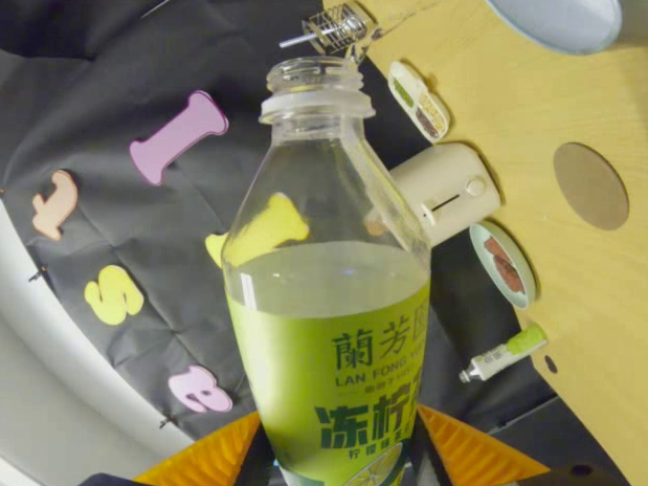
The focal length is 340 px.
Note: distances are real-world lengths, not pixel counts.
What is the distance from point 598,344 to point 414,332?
575mm

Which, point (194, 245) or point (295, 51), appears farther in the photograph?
point (194, 245)

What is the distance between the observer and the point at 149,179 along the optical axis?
818 millimetres

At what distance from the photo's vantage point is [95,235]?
88.5 cm

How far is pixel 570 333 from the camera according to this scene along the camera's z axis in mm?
518

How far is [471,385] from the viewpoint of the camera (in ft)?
2.818

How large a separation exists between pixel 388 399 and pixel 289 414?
29mm

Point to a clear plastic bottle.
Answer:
(327,305)

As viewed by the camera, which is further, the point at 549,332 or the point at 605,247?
the point at 549,332

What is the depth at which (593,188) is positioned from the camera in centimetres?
27.7

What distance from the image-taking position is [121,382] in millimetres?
1031

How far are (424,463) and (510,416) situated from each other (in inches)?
43.64

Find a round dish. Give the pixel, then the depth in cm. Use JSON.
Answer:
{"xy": [504, 263], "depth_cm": 62.4}

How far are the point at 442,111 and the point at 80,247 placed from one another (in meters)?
1.116

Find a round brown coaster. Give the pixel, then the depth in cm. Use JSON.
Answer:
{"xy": [590, 185], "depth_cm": 27.9}

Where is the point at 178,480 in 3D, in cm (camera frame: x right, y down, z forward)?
(-4.5, 7.8, 6.7)

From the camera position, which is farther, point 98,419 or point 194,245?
point 98,419

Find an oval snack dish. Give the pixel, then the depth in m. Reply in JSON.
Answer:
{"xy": [419, 100], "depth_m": 0.562}

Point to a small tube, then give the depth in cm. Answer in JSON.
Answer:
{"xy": [506, 354], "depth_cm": 58.9}

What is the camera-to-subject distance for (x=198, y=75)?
715 millimetres

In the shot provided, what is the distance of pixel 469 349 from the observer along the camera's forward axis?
83.3cm

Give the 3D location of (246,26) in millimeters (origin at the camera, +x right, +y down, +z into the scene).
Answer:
(-202, -630, 658)
